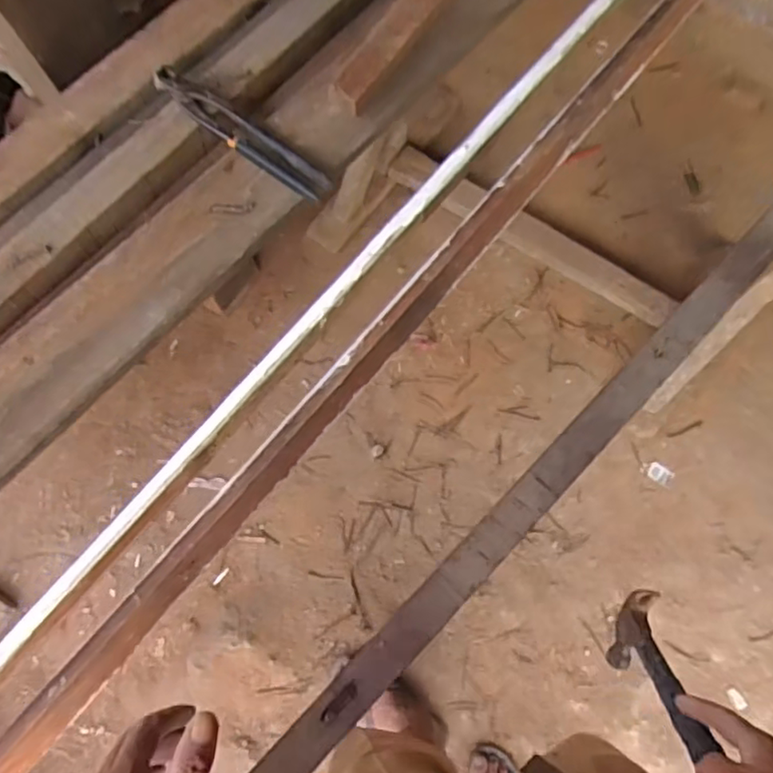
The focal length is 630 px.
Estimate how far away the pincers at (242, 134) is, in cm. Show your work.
Endpoints: (155, 72), (326, 193)
Actual span ~ 21.9 cm
Apparent span = sqrt((326 - 155)**2 + (193 - 72)**2) = 209 px
Depth = focal length * actual span / apparent span = 630 * 21.9 / 209 = 66.0 cm
